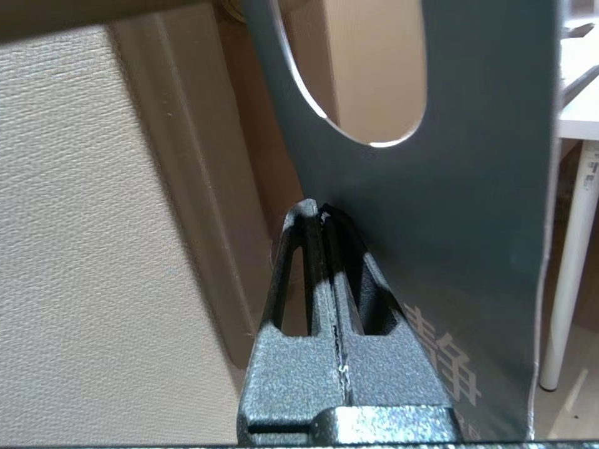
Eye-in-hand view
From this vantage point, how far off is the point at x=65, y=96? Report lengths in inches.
4.4 in
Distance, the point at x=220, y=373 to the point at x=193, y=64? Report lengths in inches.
5.0 in
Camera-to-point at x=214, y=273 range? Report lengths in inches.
6.2 in
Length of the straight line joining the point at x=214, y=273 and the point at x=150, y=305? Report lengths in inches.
1.1 in
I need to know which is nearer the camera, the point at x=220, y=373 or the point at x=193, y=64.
The point at x=193, y=64
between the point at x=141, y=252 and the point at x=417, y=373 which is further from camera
The point at x=141, y=252
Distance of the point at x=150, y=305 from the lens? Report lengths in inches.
5.7 in
